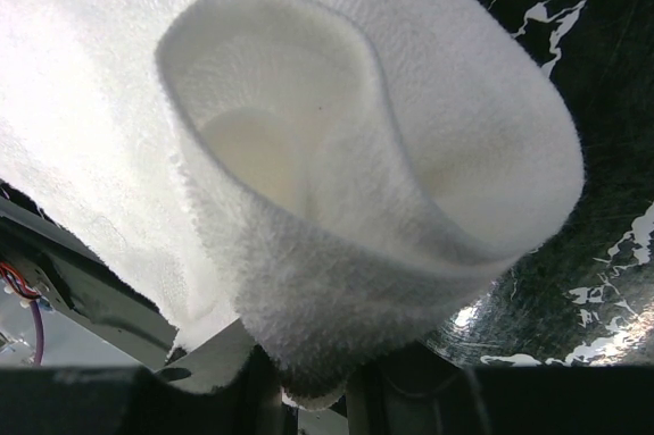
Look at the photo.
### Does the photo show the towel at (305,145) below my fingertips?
no

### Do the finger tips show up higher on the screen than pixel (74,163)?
no

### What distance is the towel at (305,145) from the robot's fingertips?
2.4 inches

